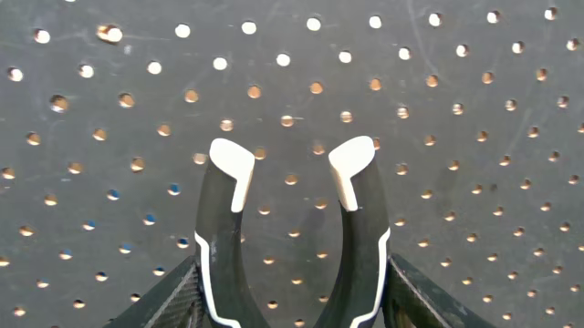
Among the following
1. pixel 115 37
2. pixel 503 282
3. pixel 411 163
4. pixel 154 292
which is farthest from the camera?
pixel 503 282

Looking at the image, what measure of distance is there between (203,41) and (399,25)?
0.080m

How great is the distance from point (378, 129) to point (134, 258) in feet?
0.411

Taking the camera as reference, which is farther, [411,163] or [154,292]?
[411,163]

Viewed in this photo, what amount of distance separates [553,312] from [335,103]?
0.176m

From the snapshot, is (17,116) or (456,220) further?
(456,220)

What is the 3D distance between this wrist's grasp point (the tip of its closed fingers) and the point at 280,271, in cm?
5.1

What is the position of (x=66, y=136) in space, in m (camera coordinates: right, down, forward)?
(-0.089, -0.012, 0.119)

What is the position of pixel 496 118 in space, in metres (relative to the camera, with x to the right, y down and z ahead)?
(0.099, -0.021, 0.137)

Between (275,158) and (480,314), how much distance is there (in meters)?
0.146

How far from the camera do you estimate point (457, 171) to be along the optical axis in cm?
14.1

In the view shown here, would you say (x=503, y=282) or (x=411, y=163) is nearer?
(x=411, y=163)

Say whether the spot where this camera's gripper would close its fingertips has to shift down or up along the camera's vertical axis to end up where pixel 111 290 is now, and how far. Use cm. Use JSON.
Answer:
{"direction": "down", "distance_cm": 2.3}

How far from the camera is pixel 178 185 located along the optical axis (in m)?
0.129

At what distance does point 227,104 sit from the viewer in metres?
0.123

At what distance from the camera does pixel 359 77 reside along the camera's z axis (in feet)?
0.412

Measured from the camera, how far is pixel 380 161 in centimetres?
13.6

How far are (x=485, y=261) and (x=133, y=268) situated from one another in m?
0.177

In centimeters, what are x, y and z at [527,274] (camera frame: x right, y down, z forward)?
(13.2, 6.0, 15.9)

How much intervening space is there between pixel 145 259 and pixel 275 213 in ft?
0.208

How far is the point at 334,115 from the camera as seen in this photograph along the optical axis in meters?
0.128

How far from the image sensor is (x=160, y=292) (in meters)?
0.074

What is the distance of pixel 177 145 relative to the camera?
124mm

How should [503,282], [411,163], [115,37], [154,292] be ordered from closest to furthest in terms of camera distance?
[154,292]
[115,37]
[411,163]
[503,282]

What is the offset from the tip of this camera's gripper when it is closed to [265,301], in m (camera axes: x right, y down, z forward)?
(-0.010, 0.032, 0.051)

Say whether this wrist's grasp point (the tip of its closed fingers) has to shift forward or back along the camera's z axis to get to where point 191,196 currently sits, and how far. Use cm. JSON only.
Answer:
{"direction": "forward", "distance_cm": 3.4}

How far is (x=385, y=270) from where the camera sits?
83 mm
